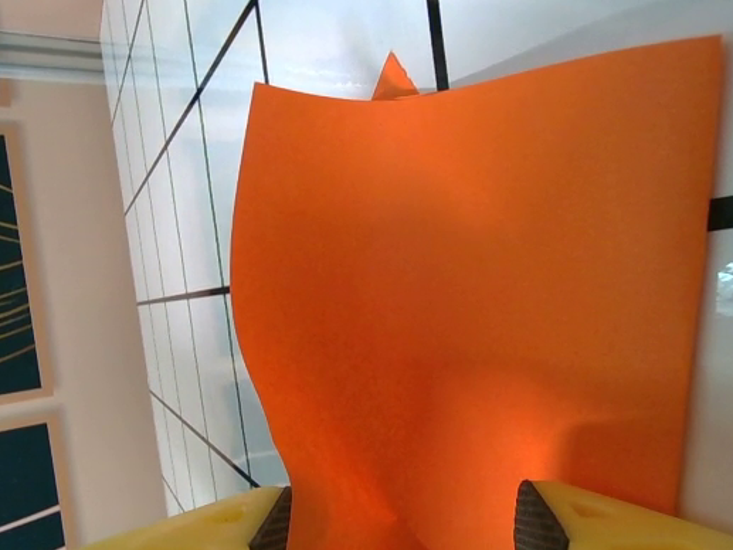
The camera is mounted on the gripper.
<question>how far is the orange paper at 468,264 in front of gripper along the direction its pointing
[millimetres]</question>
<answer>The forward offset of the orange paper at 468,264 from the gripper's fingertips along the gripper's pointing direction is 31 millimetres.</answer>
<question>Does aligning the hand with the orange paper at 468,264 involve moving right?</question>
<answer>Yes.</answer>
